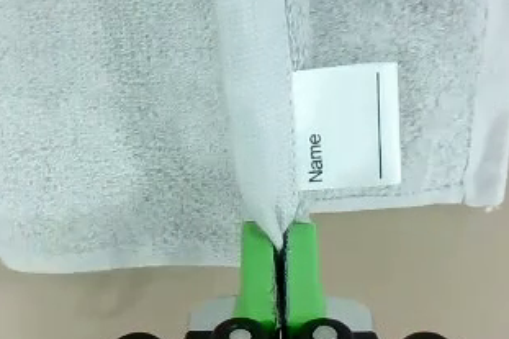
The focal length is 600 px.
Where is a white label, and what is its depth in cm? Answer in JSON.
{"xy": [346, 107], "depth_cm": 18.2}
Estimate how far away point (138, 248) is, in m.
0.211
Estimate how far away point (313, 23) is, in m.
0.189
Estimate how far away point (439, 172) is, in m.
0.216
